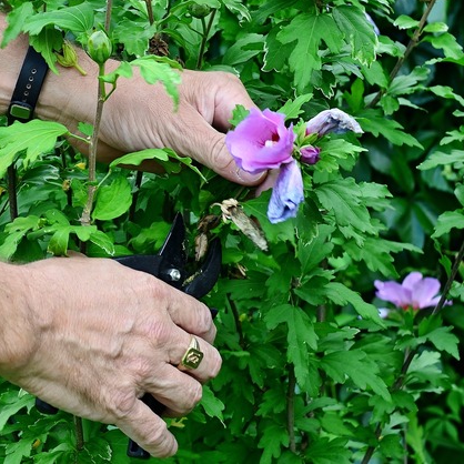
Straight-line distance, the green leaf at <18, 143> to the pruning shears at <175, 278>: eighteen centimetres.
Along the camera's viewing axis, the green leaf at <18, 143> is one hundred twenty centimetres out.
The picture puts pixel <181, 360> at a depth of one hundred twenty-six centimetres.
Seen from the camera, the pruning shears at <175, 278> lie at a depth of one hundred twenty-nine centimetres.
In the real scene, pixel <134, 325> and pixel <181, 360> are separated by five centimetres, point to point.
